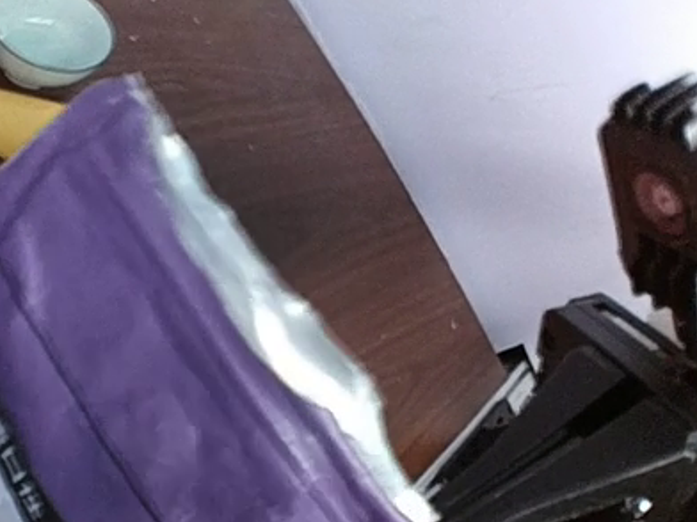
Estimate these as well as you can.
Query: Of the two, the spot at <518, 261> and the spot at <248, 222>, which is closest to the camera?
Result: spot at <248, 222>
Query: Of the two, the spot at <409, 379> and the spot at <148, 224>, which is closest to the camera?
Result: spot at <148, 224>
Query: Of the two, the spot at <667, 380> and the spot at <308, 442>, which is closest to the camera?
Result: spot at <308, 442>
Query: Distance of the spot at <267, 13> from the lens? Measure in centimetres. Just the number.
Result: 78.1
Query: Checking: how far is the spot at <308, 442> from the spot at <267, 13>? Measure in centimetres. Just the number.
Result: 78.0
